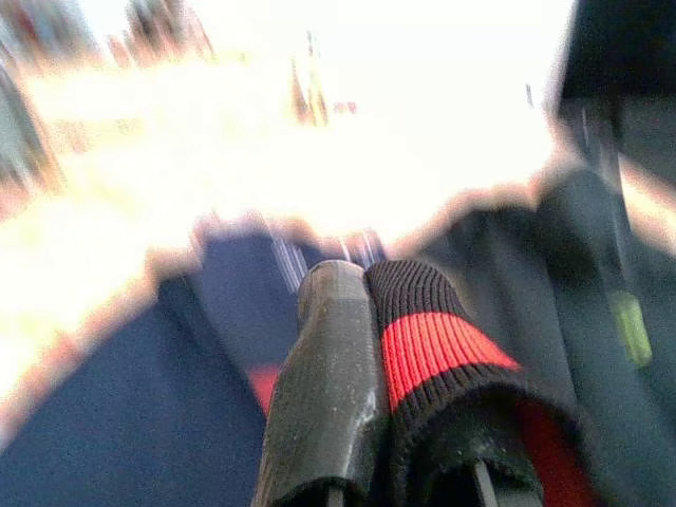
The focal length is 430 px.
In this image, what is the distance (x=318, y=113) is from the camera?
809mm

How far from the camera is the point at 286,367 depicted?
0.209 ft

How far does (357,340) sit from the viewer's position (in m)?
0.06

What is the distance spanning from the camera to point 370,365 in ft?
0.20

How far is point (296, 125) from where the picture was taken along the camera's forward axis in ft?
2.49

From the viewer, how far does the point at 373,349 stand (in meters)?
0.06

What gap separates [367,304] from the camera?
72 mm

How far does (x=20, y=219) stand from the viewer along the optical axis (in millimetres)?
377

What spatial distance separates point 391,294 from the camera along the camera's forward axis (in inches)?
2.89
